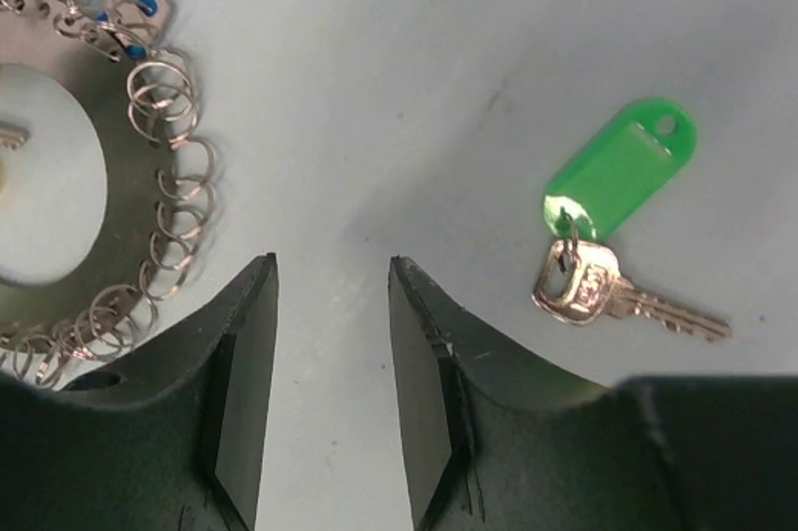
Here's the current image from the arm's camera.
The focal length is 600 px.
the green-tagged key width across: 2cm
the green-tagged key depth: 17cm
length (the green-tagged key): 5cm
